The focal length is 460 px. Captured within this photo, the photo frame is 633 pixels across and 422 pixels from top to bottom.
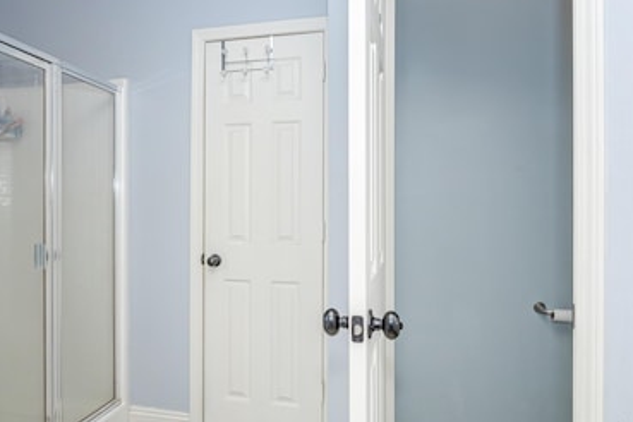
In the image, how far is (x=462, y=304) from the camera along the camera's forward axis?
2.16 meters

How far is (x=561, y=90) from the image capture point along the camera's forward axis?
2102 millimetres

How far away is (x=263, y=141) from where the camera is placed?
2.35 metres

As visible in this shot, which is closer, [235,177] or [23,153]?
[23,153]

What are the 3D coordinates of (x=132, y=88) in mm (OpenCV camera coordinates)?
(-1029, -682, 2473)

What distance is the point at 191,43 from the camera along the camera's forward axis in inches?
95.1

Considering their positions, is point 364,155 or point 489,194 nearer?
point 364,155

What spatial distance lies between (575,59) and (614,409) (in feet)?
2.48

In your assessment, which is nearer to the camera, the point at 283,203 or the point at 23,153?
the point at 23,153

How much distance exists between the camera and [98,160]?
92.3 inches

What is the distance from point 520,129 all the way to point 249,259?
4.61ft

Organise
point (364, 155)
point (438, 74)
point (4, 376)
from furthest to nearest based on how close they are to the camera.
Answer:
point (438, 74) → point (4, 376) → point (364, 155)

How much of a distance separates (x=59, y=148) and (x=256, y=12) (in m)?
1.19

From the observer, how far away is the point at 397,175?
219 centimetres

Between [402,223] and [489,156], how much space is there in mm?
481

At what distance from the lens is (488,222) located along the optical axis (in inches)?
84.4

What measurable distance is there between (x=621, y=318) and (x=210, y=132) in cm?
194

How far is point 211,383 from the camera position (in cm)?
240

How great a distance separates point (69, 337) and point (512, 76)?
2.38m

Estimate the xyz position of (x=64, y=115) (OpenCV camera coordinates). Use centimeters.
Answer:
(-121, -46, 210)

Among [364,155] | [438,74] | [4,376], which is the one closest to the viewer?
[364,155]

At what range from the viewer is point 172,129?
95.6 inches

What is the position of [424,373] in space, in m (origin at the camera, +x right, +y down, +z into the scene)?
(0.49, 0.75, 2.19)
